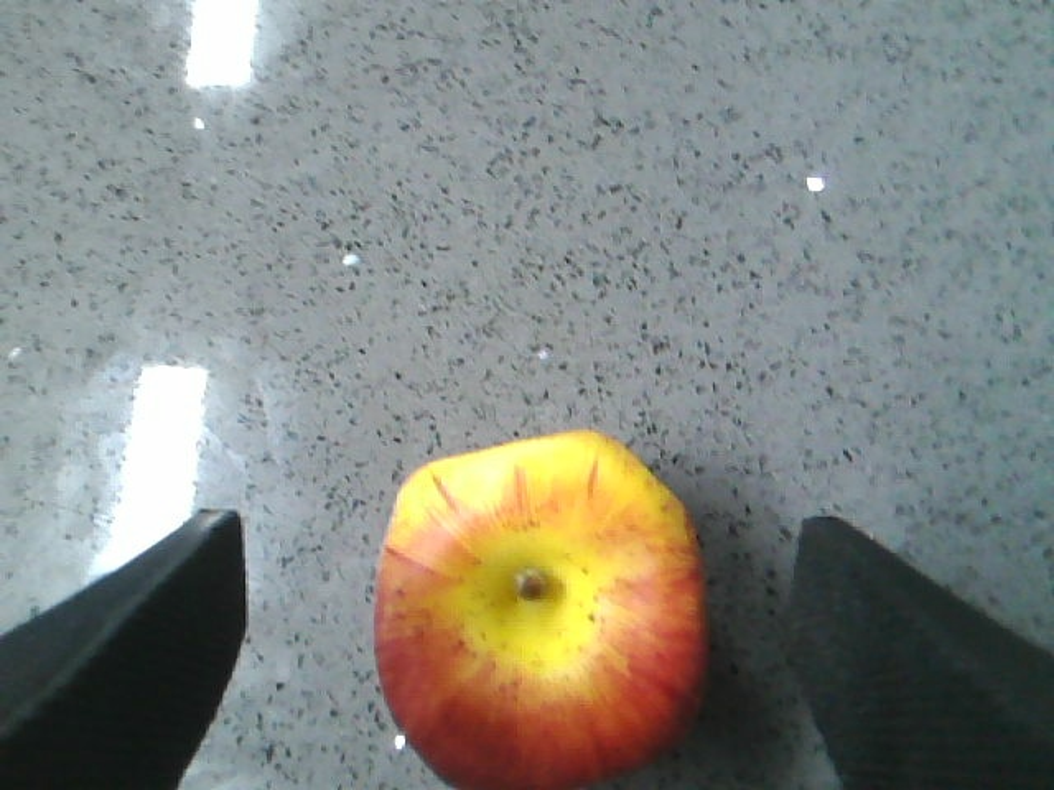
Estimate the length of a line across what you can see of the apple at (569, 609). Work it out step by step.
Actual size: about 5.9 cm
Opposite edges: (373, 624), (704, 600)
Apparent size = sqrt((704 - 373)^2 + (624 - 600)^2) = 332 px
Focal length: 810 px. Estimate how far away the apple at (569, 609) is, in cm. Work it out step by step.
Depth = focal length * actual size / apparent size = 810 * 5.9 / 332 = 14.4 cm
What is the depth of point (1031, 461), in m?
0.21
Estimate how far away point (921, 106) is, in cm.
24.1
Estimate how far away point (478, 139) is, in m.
0.25
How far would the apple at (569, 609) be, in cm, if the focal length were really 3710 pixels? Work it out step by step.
Depth = focal length * actual size / apparent size = 3710 * 5.9 / 332 = 65.9 cm
